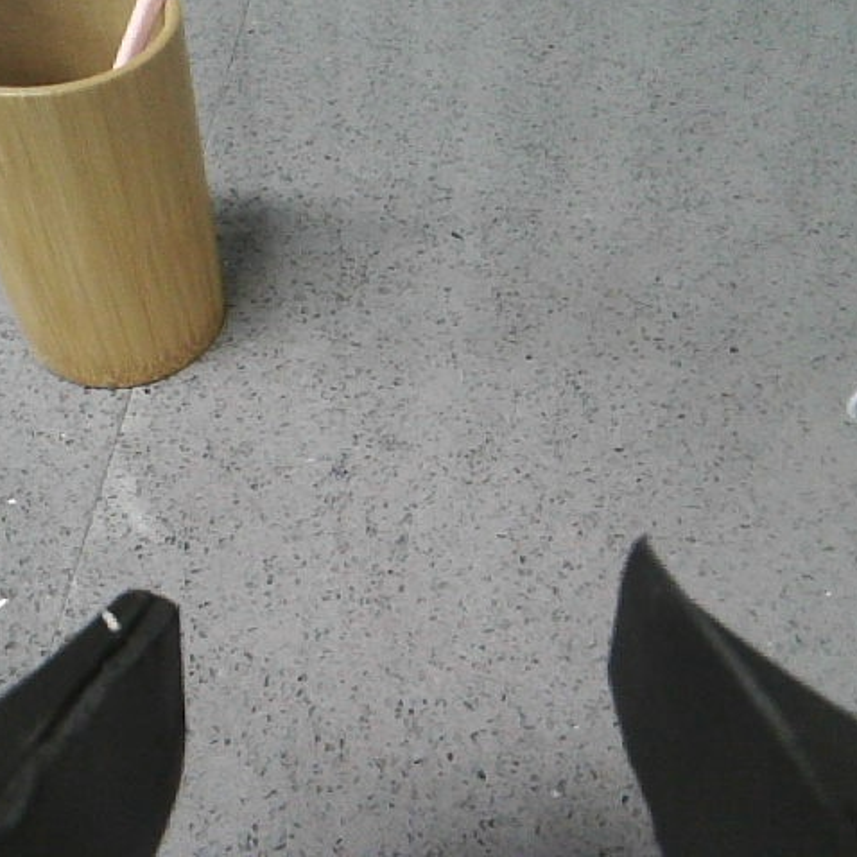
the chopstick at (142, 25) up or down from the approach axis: up
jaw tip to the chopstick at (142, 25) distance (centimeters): 22
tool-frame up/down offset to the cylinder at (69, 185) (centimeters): up 4
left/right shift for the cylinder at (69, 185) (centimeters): left 9
